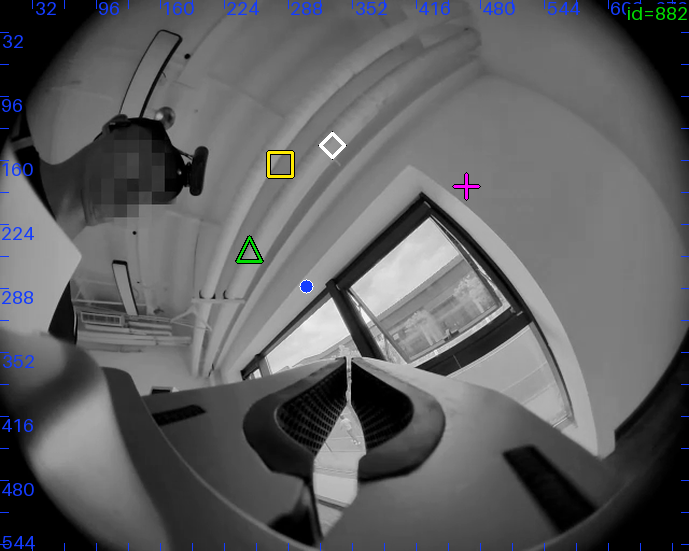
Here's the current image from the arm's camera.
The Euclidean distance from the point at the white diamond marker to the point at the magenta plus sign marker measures 61.8 centimeters.
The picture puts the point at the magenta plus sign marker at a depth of 51.1 centimeters.
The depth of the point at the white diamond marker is 63.1 centimeters.
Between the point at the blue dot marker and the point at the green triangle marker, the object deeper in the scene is the point at the blue dot marker.
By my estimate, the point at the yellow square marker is 69.1 centimeters from the camera.
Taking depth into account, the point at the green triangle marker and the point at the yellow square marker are 52.6 centimeters apart.
